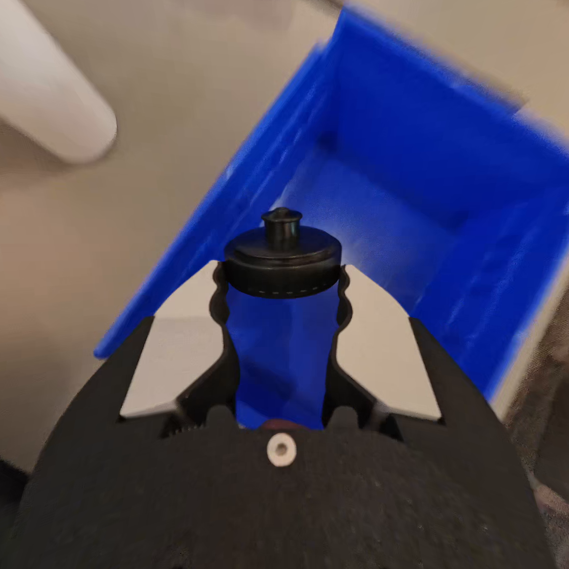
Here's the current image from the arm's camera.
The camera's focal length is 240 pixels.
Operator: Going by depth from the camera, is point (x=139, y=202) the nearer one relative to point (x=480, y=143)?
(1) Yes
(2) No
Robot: 2
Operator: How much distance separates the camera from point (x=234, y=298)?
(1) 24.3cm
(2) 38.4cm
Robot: 1
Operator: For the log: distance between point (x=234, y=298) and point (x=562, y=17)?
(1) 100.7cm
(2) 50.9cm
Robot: 2
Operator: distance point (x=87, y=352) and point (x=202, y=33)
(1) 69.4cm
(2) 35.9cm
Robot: 2
